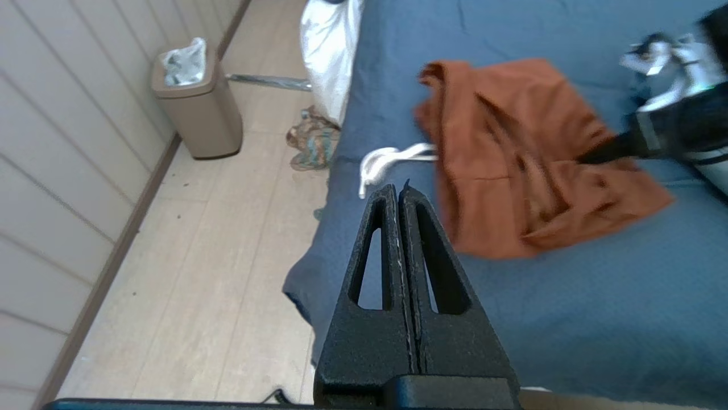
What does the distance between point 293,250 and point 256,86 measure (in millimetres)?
738

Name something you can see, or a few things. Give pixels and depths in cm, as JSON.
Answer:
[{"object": "garment", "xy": [529, 154], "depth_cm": 44.1}]

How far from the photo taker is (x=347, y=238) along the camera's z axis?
0.49 m

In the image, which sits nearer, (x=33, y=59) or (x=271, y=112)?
(x=33, y=59)

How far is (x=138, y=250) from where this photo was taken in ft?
3.69

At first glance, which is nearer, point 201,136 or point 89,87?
point 89,87

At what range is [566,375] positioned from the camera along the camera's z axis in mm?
490

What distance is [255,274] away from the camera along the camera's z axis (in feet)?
3.54

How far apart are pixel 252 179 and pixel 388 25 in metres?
0.74

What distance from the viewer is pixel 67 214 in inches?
36.23

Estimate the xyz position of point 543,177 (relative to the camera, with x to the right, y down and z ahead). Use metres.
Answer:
(0.206, -0.038, 0.424)

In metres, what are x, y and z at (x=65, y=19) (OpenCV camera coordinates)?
(-0.684, -0.441, 0.850)

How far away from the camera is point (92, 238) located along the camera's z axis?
100.9 centimetres

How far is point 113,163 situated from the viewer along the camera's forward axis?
1.04m

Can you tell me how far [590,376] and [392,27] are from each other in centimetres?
64.3

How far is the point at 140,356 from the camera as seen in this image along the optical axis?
0.98 metres

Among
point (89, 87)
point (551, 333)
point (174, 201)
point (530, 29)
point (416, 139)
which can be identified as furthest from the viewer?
point (174, 201)

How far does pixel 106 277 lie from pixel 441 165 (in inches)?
41.71
